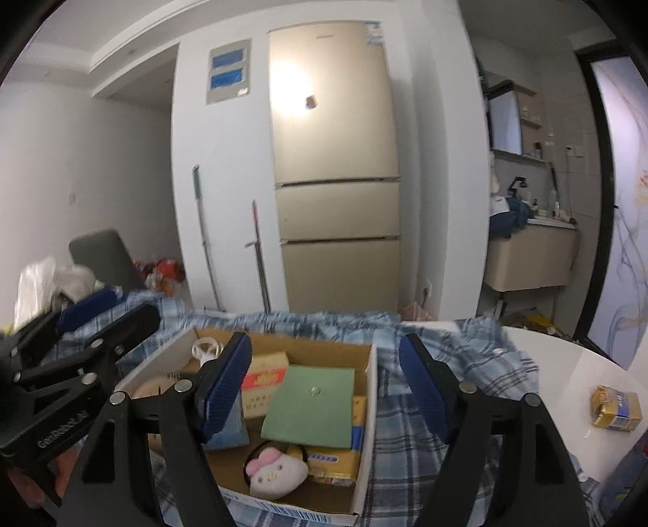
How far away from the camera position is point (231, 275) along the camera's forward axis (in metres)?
1.699

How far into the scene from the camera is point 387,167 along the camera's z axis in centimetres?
93.2

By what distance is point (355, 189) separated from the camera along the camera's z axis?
0.974 metres

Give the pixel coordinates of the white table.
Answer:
(567,369)

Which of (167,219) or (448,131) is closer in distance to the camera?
(448,131)

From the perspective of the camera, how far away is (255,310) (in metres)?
1.765

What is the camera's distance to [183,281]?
2.648 meters

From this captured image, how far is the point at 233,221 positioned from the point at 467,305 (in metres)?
1.531

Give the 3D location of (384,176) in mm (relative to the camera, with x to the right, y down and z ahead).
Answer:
(253, -383, 946)

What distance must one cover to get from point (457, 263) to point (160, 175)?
11.375ft

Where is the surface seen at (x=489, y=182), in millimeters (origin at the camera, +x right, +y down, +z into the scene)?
(817, -433, 963)

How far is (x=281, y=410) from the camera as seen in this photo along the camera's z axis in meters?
0.184

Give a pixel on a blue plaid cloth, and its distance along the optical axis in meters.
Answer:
[457,365], 0.218 meters

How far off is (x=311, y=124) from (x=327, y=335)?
0.898m

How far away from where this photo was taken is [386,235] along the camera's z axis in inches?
40.37

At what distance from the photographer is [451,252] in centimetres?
110.3

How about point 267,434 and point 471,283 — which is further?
point 471,283

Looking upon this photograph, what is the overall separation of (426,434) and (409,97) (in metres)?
1.718
